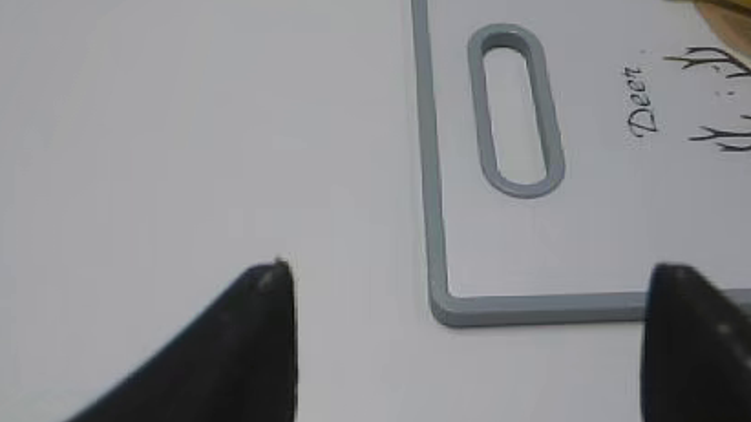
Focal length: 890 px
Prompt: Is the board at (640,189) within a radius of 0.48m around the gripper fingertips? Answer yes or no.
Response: yes

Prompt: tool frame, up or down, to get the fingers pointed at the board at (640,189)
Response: down

